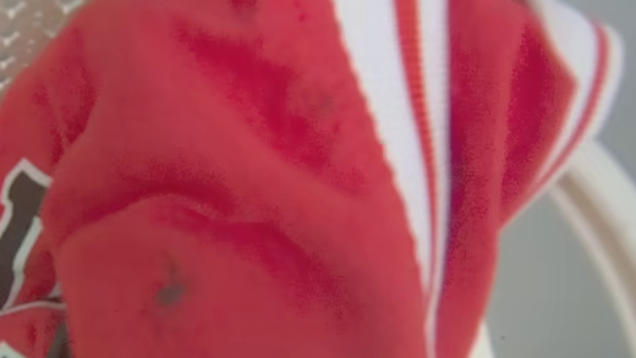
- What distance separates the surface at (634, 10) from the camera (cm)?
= 38.3
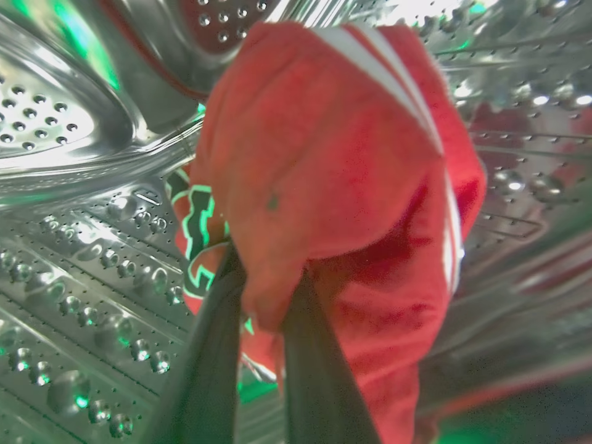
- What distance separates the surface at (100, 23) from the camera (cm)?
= 19.6
